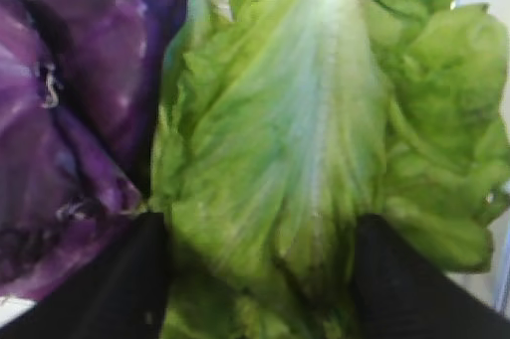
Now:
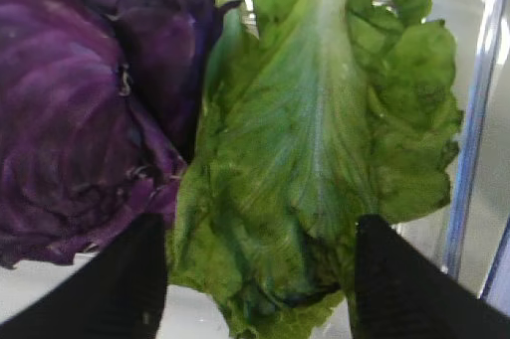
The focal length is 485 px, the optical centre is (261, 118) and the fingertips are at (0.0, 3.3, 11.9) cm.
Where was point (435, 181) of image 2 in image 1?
[471, 236]
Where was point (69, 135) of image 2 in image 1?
out of view
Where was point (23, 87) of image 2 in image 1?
out of view
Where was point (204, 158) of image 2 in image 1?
[164, 196]
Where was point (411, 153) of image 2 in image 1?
[438, 188]
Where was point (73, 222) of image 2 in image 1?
out of view
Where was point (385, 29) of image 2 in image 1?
[403, 14]
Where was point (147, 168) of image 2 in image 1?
[87, 205]
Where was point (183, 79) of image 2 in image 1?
[132, 85]
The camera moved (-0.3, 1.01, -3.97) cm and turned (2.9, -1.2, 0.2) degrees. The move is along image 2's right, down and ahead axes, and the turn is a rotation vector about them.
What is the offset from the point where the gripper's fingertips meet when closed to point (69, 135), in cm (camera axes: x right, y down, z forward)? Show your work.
Match in image 1: out of view, so can't triangulate
Depth ≈ 14.8 cm
Right of the camera = (x - centre x) * depth / focal length = (69 - 261) * 14.8 / 485 = -5.9 cm
Down from the camera = (y - centre y) * depth / focal length = (135 - 118) * 14.8 / 485 = 0.5 cm
Offset = (right, down, depth) - fingertips = (-5.9, 0.5, 14.8) - (0.0, 3.3, 11.9) = (-5.9, -2.8, 2.9) cm
If I closed now, would that point be between the fingertips? no
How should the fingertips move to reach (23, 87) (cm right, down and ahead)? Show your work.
Match in image 1: out of view, so can't triangulate
Depth ≈ 14.6 cm
Right of the camera = (x - centre x) * depth / focal length = (23 - 261) * 14.6 / 485 = -7.2 cm
Down from the camera = (y - centre y) * depth / focal length = (87 - 118) * 14.6 / 485 = -0.9 cm
Offset = (right, down, depth) - fingertips = (-7.2, -0.9, 14.6) - (0.0, 3.3, 11.9) = (-7.2, -4.2, 2.7) cm
If I closed now, would that point be between the fingertips? no
